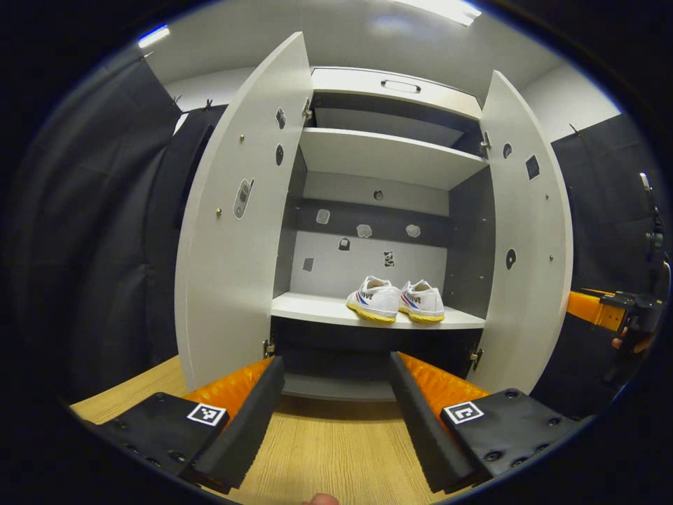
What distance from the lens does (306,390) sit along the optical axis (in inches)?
16.67

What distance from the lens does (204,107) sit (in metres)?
0.88

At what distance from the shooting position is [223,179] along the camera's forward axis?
7.81 inches

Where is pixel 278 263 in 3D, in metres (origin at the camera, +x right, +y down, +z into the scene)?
(-0.134, 0.028, 0.506)

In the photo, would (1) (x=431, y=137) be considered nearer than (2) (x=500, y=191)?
No

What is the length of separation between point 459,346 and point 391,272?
1.098 feet

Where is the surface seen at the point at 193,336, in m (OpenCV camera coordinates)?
(-0.133, 0.088, 0.164)

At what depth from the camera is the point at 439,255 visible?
69.3 centimetres

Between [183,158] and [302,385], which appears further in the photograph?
[183,158]

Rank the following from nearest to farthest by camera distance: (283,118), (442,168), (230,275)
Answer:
(230,275) → (283,118) → (442,168)

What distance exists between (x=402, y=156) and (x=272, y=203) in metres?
0.39

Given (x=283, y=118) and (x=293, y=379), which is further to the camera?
(x=293, y=379)

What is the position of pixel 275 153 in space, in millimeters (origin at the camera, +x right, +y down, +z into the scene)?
(-101, -188, 333)

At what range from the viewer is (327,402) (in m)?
0.51

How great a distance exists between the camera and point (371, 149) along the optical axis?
53.1 cm

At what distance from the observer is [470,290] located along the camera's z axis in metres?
0.53

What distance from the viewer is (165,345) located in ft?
2.42

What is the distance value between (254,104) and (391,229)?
578 mm

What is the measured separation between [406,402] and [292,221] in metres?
0.57

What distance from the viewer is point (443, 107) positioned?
462 millimetres

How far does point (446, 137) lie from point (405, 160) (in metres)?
0.25

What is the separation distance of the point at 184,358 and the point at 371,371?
536mm

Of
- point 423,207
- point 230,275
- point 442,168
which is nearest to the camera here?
point 230,275
